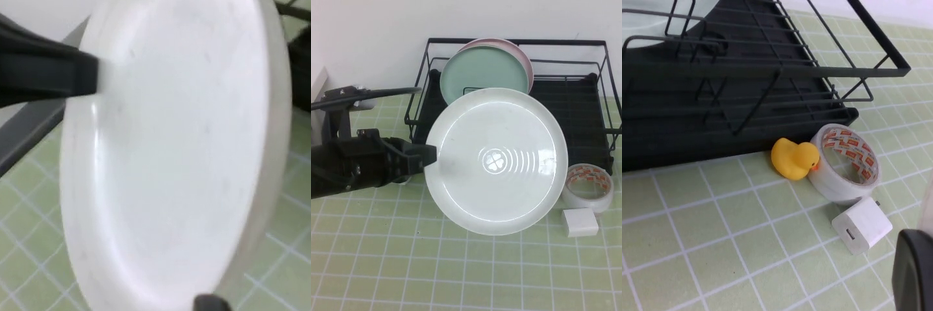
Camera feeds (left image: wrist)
From the point at (282, 284), how far is the plate located at (176, 127)? Answer in cm. Format: JSON
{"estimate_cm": 24.1}
Farther one, the point at (282, 284) or the plate located at (176, 127)? Format: JSON
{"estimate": "point at (282, 284)"}
Estimate the distance that separates the point at (269, 249) and the point at (165, 110). Answer in cm. Format: JSON
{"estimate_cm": 24.5}
What distance is the point at (304, 32) from the camera at? Answer in cm. Format: JSON
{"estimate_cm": 61.7}
Depth-wise, which is further back, the point at (34, 174) or the point at (110, 303)? Format: JSON
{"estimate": "point at (34, 174)"}
The point at (165, 110) and the point at (269, 249): which of them is farther from the lens? Format: JSON
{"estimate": "point at (269, 249)"}
Is the gap between the camera and the point at (159, 261) smaller than 20 centimetres? Format: JSON
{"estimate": false}
